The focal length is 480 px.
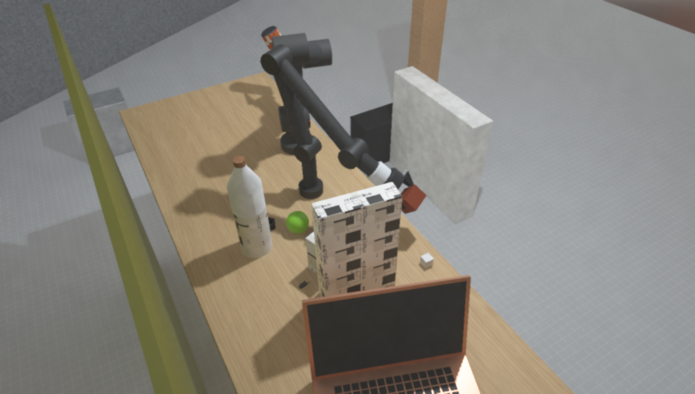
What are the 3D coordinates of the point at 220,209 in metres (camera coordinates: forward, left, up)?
(1.498, 0.392, -0.039)

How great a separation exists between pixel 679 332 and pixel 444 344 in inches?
66.96

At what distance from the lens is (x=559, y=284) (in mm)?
2386

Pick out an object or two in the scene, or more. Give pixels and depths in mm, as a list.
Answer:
- block [412,199]: 1312 mm
- bottle [249,209]: 1229 mm
- box [357,240]: 1101 mm

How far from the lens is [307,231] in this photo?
1424 mm

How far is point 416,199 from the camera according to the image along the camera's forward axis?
51.88 inches

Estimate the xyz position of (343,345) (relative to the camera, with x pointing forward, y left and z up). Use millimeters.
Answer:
(1036, 8, -317)

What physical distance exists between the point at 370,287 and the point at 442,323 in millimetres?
239

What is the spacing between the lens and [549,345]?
2.139 metres

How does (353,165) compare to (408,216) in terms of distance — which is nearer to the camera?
(353,165)

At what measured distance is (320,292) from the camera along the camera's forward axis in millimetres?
1233

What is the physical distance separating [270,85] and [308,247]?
104.0 centimetres

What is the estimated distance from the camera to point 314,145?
142.3 centimetres

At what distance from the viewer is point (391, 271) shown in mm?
1225

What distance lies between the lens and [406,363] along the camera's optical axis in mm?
1090

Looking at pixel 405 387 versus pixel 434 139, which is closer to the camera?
pixel 405 387

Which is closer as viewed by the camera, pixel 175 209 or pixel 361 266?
pixel 361 266

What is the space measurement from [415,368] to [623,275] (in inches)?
71.52
